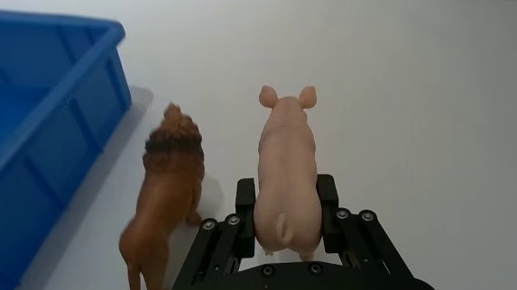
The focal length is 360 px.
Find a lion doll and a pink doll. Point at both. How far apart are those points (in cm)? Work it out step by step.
Lion doll: at (169, 187), depth ≈ 18.6 cm
Pink doll: at (286, 149), depth ≈ 16.6 cm
Gap across the image ≈ 6.5 cm
Depth gap = 18.6 - 16.6 = 2.0 cm
Distance = sqrt(gap across the image^2 + depth gap^2) = sqrt(6.5^2 + 2.0^2) = 6.8 cm
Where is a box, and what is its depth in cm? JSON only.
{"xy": [52, 31], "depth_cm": 27.1}
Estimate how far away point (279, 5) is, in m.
0.44
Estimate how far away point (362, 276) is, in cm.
10.5
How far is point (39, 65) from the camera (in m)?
0.29
